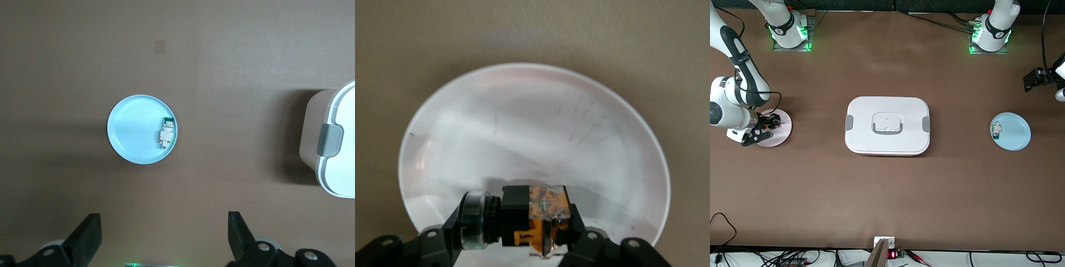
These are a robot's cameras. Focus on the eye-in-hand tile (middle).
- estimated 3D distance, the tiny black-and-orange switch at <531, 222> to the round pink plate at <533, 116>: 65 millimeters
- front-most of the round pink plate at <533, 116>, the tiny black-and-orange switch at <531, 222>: The tiny black-and-orange switch
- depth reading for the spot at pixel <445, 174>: 167 millimeters
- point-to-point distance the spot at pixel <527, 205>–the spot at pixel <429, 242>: 54 millimeters
